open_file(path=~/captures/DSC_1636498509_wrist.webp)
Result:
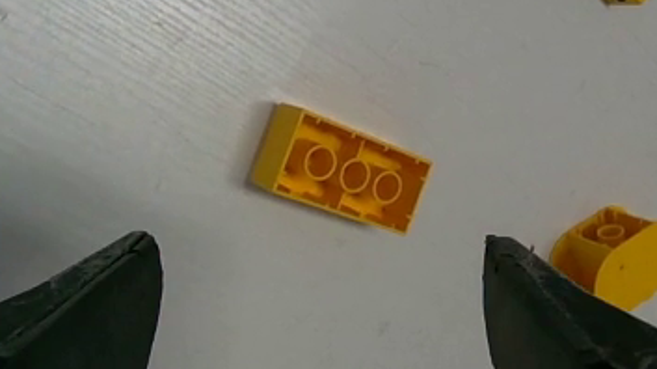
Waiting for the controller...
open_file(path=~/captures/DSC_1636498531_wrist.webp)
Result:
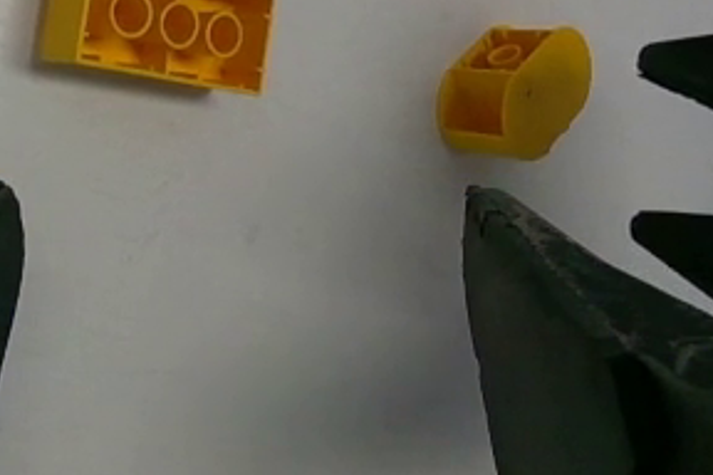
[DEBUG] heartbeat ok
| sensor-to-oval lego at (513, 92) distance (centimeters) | 35.9 |
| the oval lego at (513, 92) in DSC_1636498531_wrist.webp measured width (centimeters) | 6.3 |
